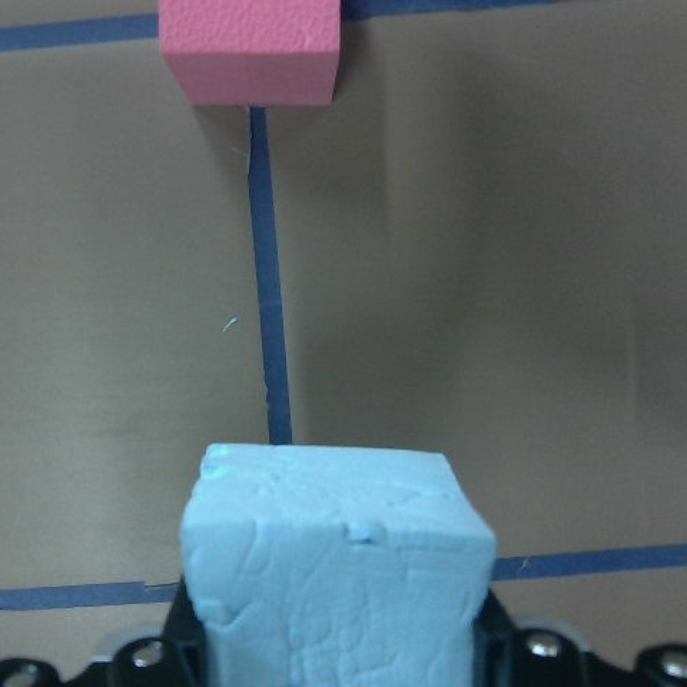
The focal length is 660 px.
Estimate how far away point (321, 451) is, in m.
0.157
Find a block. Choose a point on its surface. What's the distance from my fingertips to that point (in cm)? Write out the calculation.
Where the fingertips would meet: at (324, 584), depth ≈ 16.0 cm
Block: at (337, 564), depth ≈ 12.5 cm
Forward = object depth − fingertip depth = 12.5 − 16.0 = -3.5 cm
Right of the fingertips ≈ 0.0 cm
Down from the fingertips ≈ -1.6 cm
Straight-line distance = √(forward² + right² + down²) = √((-3.5)² + 0.0² + (-1.6)²) = 3.8 cm
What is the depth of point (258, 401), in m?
0.283
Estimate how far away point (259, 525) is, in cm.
12.5
